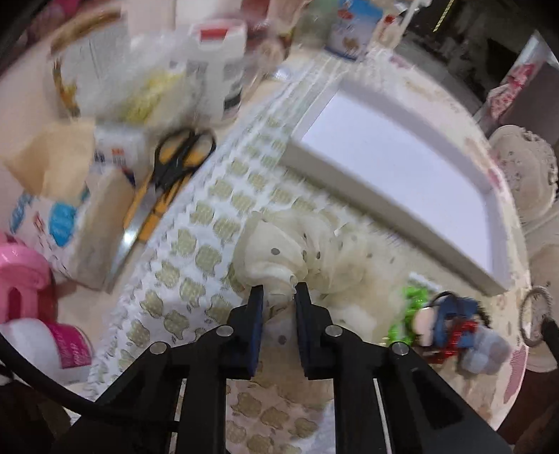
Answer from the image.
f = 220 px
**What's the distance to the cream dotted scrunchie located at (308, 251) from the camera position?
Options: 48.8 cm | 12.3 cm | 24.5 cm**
12.3 cm

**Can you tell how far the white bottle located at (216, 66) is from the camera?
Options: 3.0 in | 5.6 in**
5.6 in

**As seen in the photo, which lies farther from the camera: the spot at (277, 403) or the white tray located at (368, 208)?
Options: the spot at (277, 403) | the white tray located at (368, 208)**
the white tray located at (368, 208)

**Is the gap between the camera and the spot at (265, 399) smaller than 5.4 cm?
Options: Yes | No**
No

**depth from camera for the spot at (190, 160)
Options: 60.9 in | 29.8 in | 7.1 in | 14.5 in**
7.1 in

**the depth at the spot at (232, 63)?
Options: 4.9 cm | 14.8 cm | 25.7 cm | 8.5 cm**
14.8 cm

